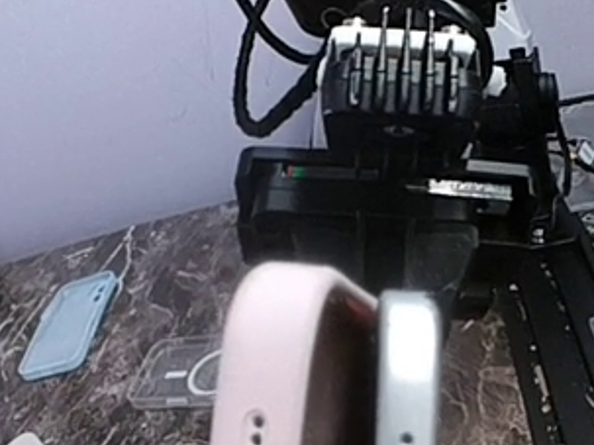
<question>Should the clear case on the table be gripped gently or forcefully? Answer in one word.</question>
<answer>Gently</answer>
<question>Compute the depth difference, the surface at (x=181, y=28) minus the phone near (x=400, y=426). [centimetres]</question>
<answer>Along the depth axis, the surface at (x=181, y=28) lies beyond the phone near (x=400, y=426) by 70.4 cm.</answer>
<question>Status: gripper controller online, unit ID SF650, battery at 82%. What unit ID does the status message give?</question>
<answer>The unit ID is SF650.</answer>
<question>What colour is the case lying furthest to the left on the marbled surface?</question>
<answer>It is light blue.</answer>
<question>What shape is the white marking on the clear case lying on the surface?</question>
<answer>It is a ring, partly hidden from view.</answer>
